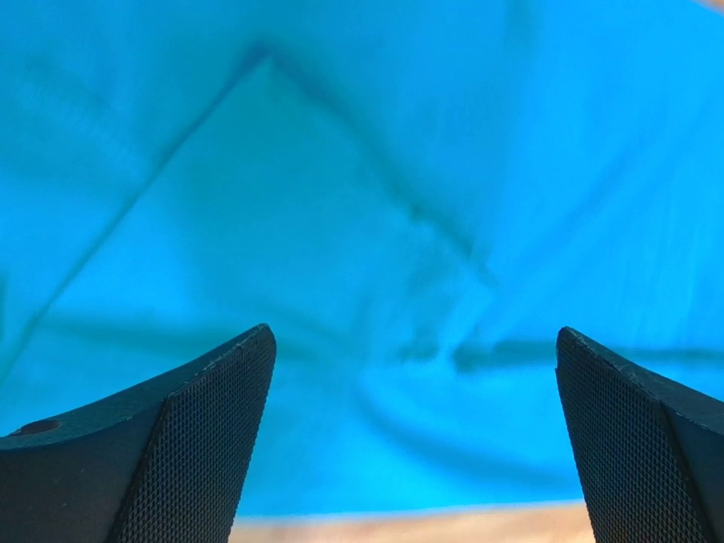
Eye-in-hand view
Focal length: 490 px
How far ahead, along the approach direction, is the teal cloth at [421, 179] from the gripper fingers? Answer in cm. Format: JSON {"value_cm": 9.7}
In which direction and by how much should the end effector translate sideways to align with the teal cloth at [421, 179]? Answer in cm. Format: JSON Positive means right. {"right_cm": 0.2}
